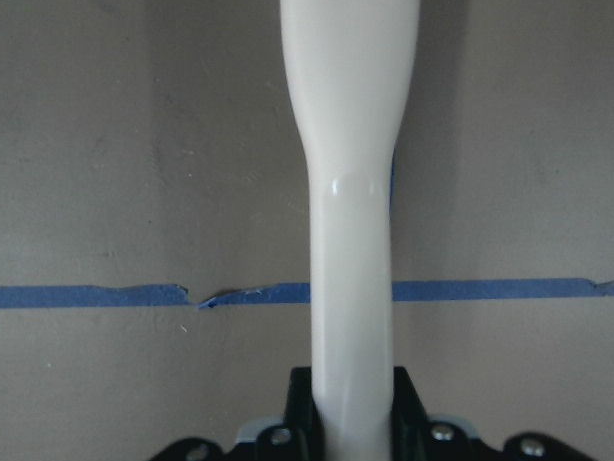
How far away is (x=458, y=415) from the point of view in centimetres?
23.3

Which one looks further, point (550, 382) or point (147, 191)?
point (550, 382)

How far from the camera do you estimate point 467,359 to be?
0.225 m

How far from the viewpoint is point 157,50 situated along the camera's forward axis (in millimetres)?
175

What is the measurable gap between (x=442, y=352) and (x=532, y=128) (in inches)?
4.36

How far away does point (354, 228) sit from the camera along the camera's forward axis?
0.130m

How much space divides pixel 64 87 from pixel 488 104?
168mm

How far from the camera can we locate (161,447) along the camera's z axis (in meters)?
0.223

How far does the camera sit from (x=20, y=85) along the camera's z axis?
175mm

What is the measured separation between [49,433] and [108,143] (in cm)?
13.9

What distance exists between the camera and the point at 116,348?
0.207 metres

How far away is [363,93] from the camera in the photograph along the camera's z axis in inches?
5.08

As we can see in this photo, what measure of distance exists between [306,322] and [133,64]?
12.9cm

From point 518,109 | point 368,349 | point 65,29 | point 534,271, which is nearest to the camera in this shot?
point 368,349

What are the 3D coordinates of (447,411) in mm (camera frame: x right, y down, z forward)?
(71, 91, 232)

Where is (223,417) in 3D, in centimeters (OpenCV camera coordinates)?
(-4.0, 8.9, 22.2)

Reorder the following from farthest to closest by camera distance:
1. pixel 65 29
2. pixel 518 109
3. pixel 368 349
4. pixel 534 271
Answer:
pixel 534 271 → pixel 518 109 → pixel 65 29 → pixel 368 349

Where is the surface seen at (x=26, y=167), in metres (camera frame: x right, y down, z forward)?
(-0.110, -0.025, 0.183)

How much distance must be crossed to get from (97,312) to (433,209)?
153 millimetres

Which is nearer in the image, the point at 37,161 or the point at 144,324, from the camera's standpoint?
the point at 37,161

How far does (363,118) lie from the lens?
13.0cm

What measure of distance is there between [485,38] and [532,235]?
0.294 ft

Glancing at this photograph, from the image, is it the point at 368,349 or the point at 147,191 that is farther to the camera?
the point at 147,191
